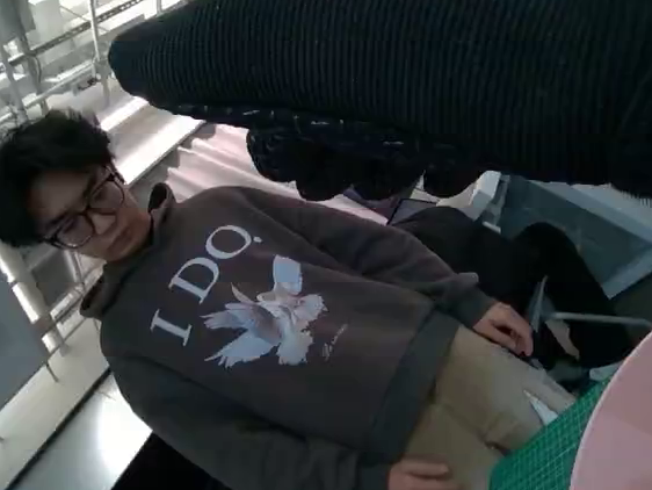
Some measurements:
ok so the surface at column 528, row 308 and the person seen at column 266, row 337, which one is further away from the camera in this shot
The surface at column 528, row 308.
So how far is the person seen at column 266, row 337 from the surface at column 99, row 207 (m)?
0.294 meters.
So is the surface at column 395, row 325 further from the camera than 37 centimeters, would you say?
Yes.
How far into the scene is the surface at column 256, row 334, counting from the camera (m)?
0.642 meters.
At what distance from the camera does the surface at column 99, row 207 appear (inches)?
25.4 inches.
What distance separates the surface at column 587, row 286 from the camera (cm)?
152.6 centimeters.
